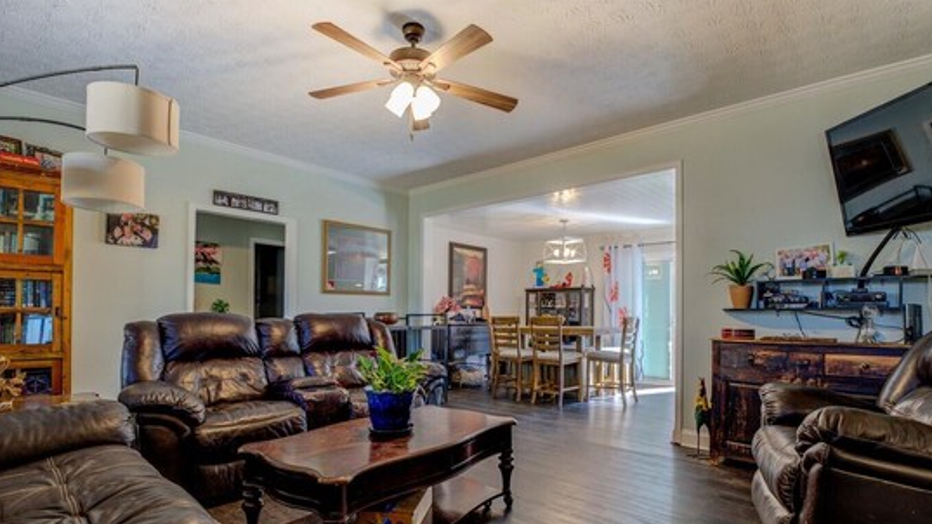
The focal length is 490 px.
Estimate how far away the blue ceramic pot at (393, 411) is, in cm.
227.1
